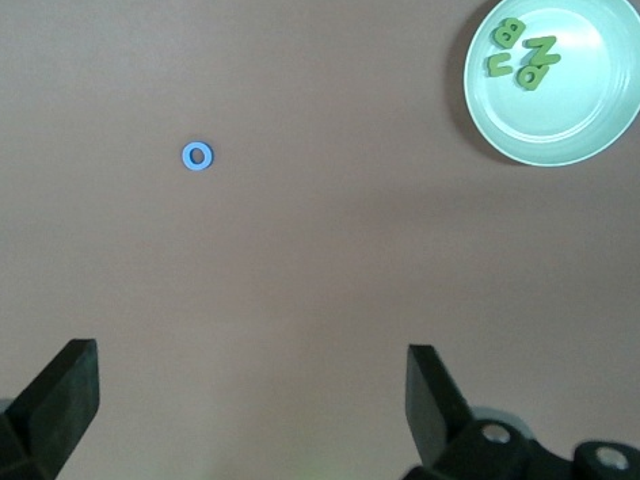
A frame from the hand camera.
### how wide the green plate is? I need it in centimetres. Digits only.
19.7

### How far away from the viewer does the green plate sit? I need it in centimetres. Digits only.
57.1

